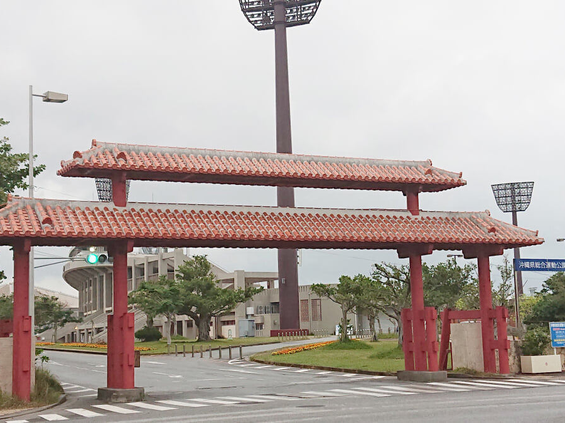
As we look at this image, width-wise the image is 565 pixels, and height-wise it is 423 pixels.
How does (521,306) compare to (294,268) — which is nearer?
(521,306)

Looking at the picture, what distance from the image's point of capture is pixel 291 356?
45.2m

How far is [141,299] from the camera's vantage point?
221 ft

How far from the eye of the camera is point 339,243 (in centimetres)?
2440

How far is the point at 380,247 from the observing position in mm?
25967

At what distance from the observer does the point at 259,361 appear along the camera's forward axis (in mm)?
44631

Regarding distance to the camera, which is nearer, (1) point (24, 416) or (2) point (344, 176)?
(1) point (24, 416)

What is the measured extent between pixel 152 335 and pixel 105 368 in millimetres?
34004

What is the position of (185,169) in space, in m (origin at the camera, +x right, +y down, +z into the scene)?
(-3.00, -1.30, 23.10)

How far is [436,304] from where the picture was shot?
4827 cm

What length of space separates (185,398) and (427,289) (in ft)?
98.6

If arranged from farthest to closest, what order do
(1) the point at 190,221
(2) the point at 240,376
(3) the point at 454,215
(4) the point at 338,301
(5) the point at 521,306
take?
(5) the point at 521,306 > (4) the point at 338,301 > (2) the point at 240,376 > (3) the point at 454,215 > (1) the point at 190,221

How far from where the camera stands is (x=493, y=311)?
26586 millimetres

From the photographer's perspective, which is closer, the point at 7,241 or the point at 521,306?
the point at 7,241

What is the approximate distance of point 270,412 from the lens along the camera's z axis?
57.5ft

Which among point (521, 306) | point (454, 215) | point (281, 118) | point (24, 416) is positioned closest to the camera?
point (24, 416)

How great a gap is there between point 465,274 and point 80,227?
111 ft

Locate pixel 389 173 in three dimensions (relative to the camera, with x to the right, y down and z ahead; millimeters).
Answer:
(3790, -1356, 26225)

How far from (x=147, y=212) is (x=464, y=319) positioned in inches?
485

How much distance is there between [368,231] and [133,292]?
49.7 m

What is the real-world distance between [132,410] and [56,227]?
218 inches

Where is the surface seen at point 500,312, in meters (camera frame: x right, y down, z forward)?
(7.78, 3.62, 26.43)

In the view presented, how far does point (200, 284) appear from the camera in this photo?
68.7 metres
